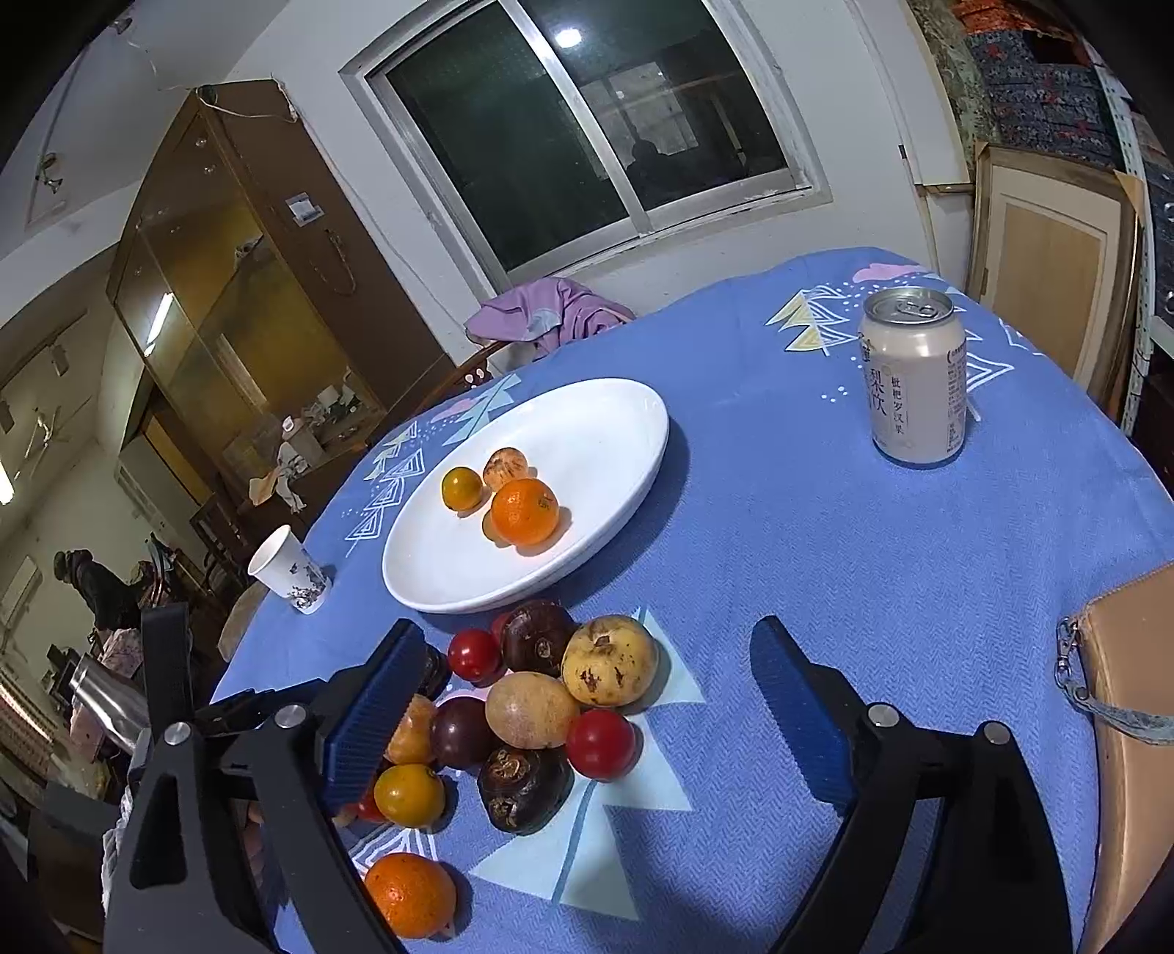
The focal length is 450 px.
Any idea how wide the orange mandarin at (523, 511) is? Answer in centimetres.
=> ~4.6 cm
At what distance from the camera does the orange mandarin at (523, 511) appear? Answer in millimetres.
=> ~288 mm
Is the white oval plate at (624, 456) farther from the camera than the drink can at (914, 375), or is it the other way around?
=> The white oval plate
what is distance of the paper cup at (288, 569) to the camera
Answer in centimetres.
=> ~39.5 cm
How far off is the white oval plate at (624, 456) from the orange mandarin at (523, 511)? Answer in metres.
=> ~0.099 m
